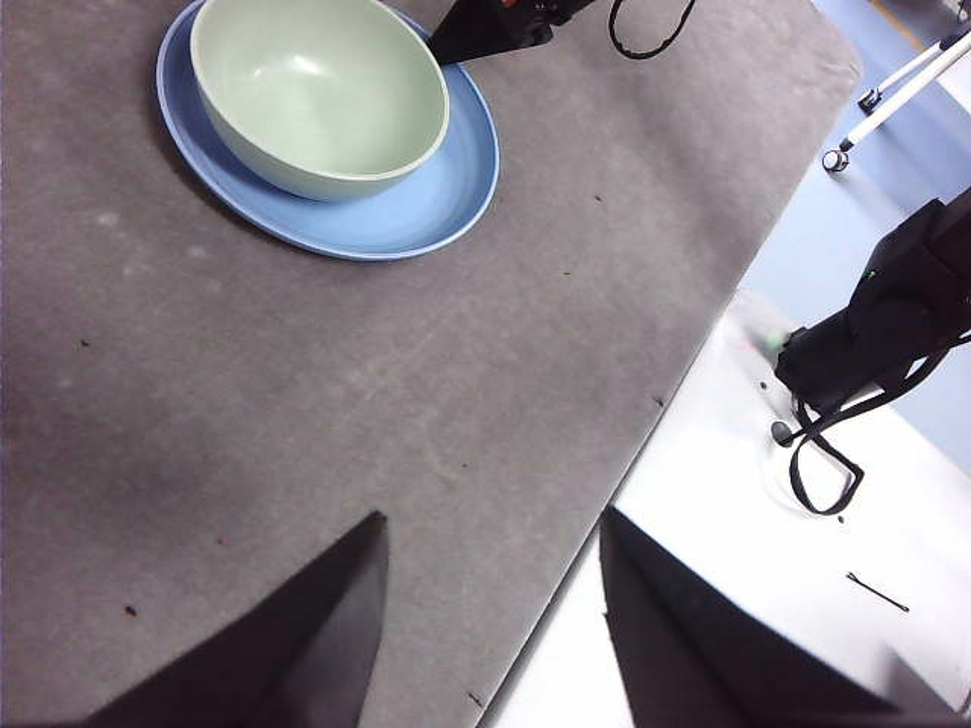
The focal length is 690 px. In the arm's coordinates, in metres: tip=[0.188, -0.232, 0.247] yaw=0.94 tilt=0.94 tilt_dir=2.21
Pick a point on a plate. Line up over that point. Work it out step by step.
Plate: at (419, 216)
Spot straight below the gripper: (308, 673)
Offset right in the picture ~ 0.032 m
Offset up in the picture ~ 0.261 m
Picture right, in the arm's axes = (cos(yaw), sin(yaw)) = (cos(0.94), sin(0.94)) = (0.590, 0.808)
Picture up, in the arm's axes = (-sin(yaw), cos(yaw)) = (-0.808, 0.590)
Move = offset right * picture right + offset up * picture up = 0.032 * (0.590, 0.808) + 0.261 * (-0.808, 0.590) = (-0.192, 0.180) m
Goal = tip + move = (0.188, -0.232) + (-0.192, 0.180) = (-0.004, -0.052) m
Length of the move = sqrt((-0.192)**2 + 0.180**2) = 0.263 m
Lined up before moving (within 0.02 m)? 0.263 >= 0.02, so no
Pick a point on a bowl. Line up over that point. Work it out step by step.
Bowl: at (322, 91)
Spot straight below the gripper: (308, 673)
Offset right in the picture ~ -0.038 m (measured parallel to the ground, though from here the point appears right of the landing spot)
Offset up in the picture ~ 0.333 m
Picture right, in the arm's axes = (cos(yaw), sin(yaw)) = (cos(0.94), sin(0.94)) = (0.590, 0.808)
Picture up, in the arm's axes = (-sin(yaw), cos(yaw)) = (-0.808, 0.590)
Move = offset right * picture right + offset up * picture up = -0.038 * (0.590, 0.808) + 0.333 * (-0.808, 0.590) = (-0.291, 0.166) m
Goal = tip + move = (0.188, -0.232) + (-0.291, 0.166) = (-0.103, -0.066) m
Length of the move = sqrt((-0.291)**2 + 0.166**2) = 0.335 m
Lined up before moving (within 0.02 m)? 0.335 >= 0.02, so no
